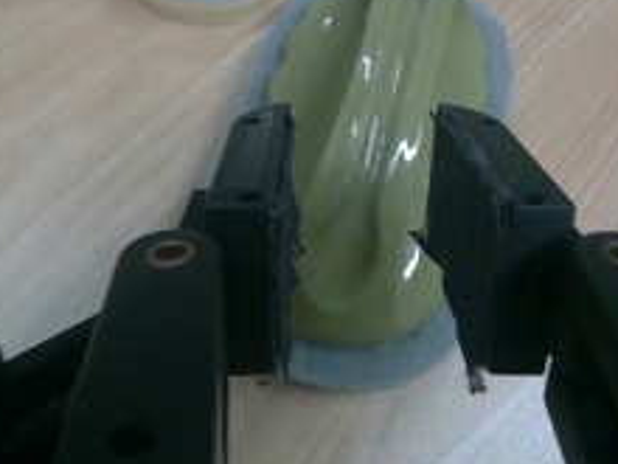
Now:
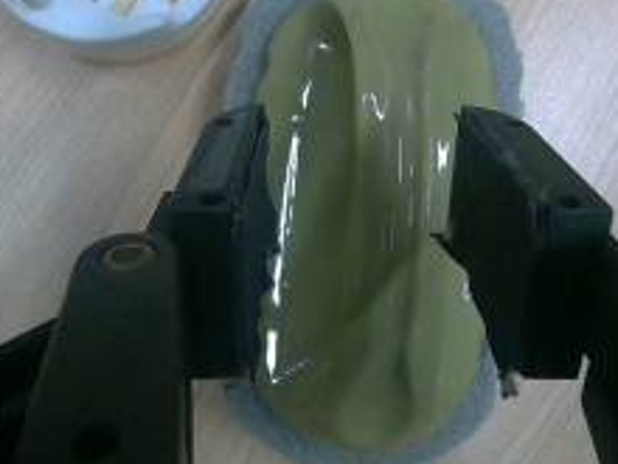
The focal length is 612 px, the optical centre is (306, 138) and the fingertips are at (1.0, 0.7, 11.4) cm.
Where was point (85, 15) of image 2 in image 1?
out of view
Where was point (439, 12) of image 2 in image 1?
out of view
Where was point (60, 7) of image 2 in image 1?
out of view
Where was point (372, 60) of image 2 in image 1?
[381, 19]
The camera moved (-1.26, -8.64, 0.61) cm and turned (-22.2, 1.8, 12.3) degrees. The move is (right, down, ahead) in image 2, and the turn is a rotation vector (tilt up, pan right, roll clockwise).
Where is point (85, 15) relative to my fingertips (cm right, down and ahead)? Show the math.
In image 1: out of view, so can't triangulate
Estimated depth ≈ 15.3 cm
Right of the camera = (x - centre x) · depth / focal length = (85 - 306) · 15.3 / 612 = -5.5 cm
Down from the camera = (y - centre y) · depth / focal length = (15 - 138) · 15.3 / 612 = -3.1 cm
Offset = (right, down, depth) - fingertips = (-5.5, -3.1, 15.3) - (1.0, 0.7, 11.4) = (-6.5, -3.8, 3.9) cm
Is that point where the fingertips would close? no
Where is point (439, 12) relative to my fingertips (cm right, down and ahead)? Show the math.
In image 1: out of view, so can't triangulate
Estimated depth ≈ 14.2 cm
Right of the camera = (x - centre x) · depth / focal length = (439 - 306) · 14.2 / 612 = 3.1 cm
Down from the camera = (y - centre y) · depth / focal length = (12 - 138) · 14.2 / 612 = -2.9 cm
Offset = (right, down, depth) - fingertips = (3.1, -2.9, 14.2) - (1.0, 0.7, 11.4) = (2.1, -3.6, 2.8) cm
Is that point where the fingertips would close? no
